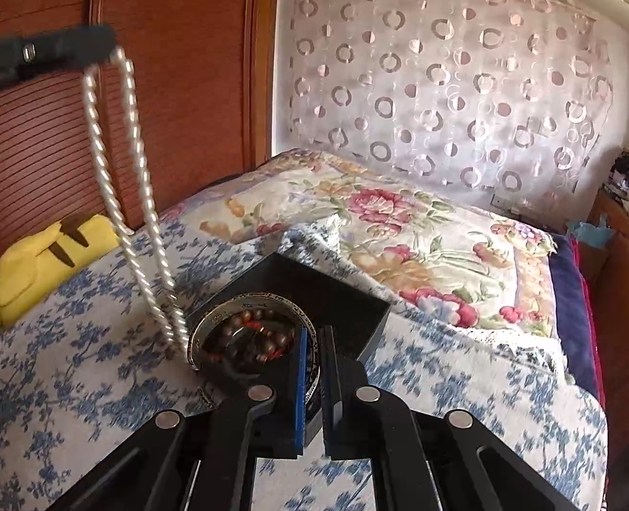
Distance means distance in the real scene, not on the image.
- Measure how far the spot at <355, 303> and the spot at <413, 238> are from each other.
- About 77.4 cm
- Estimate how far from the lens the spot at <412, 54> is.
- About 151.0 cm
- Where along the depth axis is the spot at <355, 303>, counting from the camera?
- About 25.5 cm
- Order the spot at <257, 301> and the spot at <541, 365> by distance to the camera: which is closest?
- The spot at <257, 301>
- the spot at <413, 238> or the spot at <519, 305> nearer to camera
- The spot at <519, 305>
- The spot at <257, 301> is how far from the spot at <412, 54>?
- About 200.0 cm
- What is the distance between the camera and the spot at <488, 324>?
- About 64.0 cm
